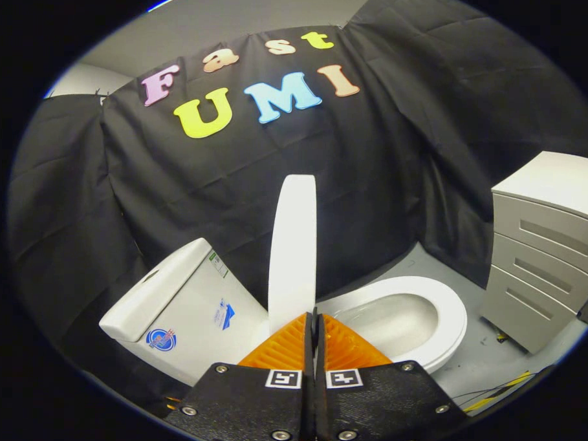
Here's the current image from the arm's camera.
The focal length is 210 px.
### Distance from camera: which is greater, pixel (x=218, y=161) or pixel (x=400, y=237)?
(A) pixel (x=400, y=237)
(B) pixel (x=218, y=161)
A

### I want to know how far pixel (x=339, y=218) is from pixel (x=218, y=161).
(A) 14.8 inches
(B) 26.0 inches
B

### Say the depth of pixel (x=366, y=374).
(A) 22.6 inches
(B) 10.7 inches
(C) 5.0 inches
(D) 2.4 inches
D

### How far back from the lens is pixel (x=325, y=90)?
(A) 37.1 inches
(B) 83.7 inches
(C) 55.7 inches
A

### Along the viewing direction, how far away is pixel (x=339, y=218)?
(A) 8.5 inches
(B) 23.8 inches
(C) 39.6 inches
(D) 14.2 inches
C

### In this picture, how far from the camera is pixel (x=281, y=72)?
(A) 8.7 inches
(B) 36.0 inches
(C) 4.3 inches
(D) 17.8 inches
B

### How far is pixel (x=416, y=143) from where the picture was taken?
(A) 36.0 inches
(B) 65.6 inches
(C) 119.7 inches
A

